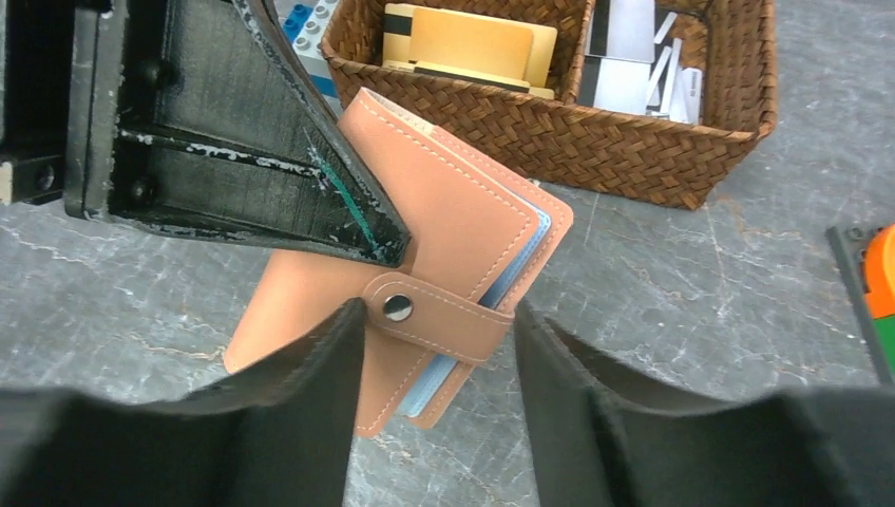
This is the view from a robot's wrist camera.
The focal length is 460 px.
**If the camera turned away from the dark brown woven wicker basket at (639, 157) by mistake, from which edge of the view would the dark brown woven wicker basket at (639, 157) leave, left or right?**
right

**To move the dark brown woven wicker basket at (639, 157) closer to the middle of the picture, which way would it have to go, right or left?**
left

